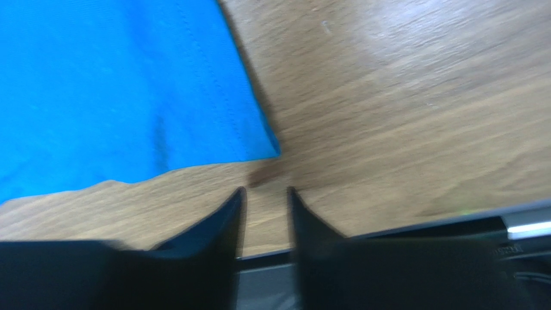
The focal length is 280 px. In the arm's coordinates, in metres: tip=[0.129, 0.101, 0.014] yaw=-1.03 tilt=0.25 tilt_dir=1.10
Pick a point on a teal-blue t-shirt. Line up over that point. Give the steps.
Teal-blue t-shirt: pixel (97, 84)
Where the gripper would land: (269, 184)
Error right in the picture ≈ -0.078 m
Error up in the picture ≈ 0.057 m
Picture right, in the arm's axes = (cos(yaw), sin(yaw)) = (cos(-1.03), sin(-1.03)) = (0.515, -0.857)
Picture up, in the arm's axes = (-sin(yaw), cos(yaw)) = (0.857, 0.515)
Move = error right · picture right + error up · picture up = -0.078 · (0.515, -0.857) + 0.057 · (0.857, 0.515) = (0.009, 0.096) m
Target = tip + move = (0.129, 0.101) + (0.009, 0.096) = (0.138, 0.197) m
Distance to move = √(0.009² + 0.096²) = 0.096 m
Lined up already (within 0.02 m)? 0.096 ≥ 0.02, so no
